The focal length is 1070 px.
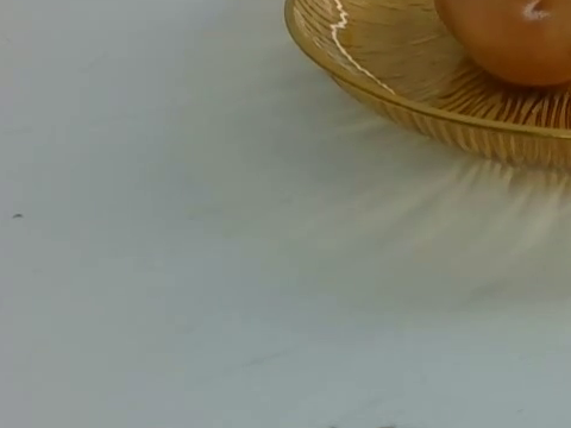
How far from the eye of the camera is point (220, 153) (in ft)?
1.25

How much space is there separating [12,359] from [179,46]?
0.17m

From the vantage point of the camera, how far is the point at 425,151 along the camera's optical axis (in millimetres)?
358

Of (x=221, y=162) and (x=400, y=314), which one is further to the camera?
(x=221, y=162)

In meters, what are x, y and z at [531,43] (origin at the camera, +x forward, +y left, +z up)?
(0.334, -0.077, 0.053)

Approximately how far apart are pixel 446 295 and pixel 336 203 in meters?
0.06

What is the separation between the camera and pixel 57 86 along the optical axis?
440 mm

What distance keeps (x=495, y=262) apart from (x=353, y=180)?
2.53 inches

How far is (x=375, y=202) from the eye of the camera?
34.3 centimetres

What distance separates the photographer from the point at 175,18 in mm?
464

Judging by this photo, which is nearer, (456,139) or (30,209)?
(456,139)

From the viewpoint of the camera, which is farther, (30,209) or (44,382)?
(30,209)

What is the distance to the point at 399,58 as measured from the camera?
1.261 feet

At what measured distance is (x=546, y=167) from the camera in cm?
33.8

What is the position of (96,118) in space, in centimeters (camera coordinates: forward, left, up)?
(41.5, 7.2, 3.6)

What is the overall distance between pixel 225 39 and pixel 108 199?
3.97 inches

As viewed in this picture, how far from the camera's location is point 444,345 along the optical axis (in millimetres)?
290

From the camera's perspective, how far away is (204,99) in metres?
0.41

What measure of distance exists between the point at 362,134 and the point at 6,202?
0.13 m

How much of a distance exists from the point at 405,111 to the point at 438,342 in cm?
7.3

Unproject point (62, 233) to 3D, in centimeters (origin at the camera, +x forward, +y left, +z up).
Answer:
(36.4, 7.5, -0.7)
